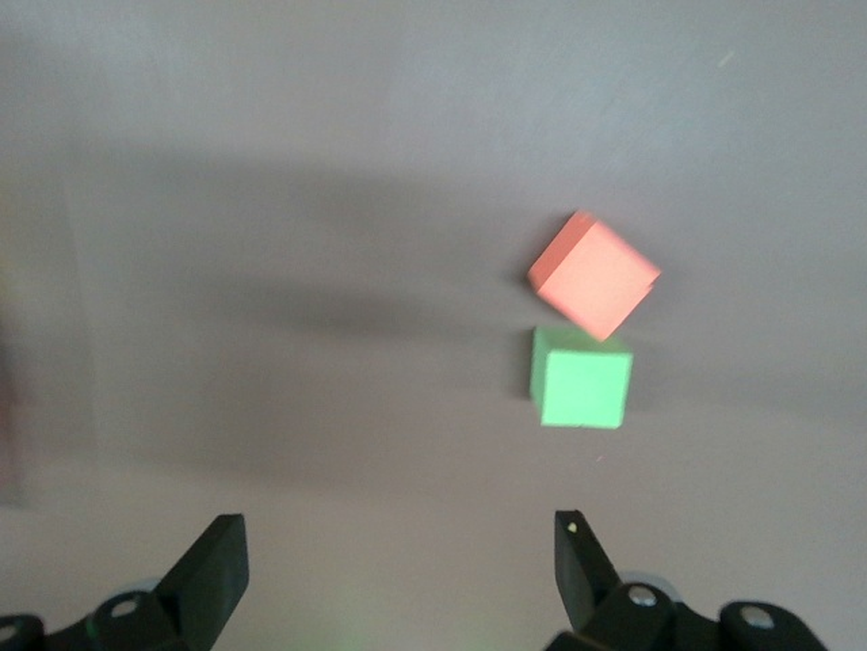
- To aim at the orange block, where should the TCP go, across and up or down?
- right 11.3 cm / up 7.5 cm
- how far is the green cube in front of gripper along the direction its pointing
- 21.2 cm
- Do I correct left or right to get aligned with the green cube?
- right
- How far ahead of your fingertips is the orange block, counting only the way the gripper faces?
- 19.3 cm
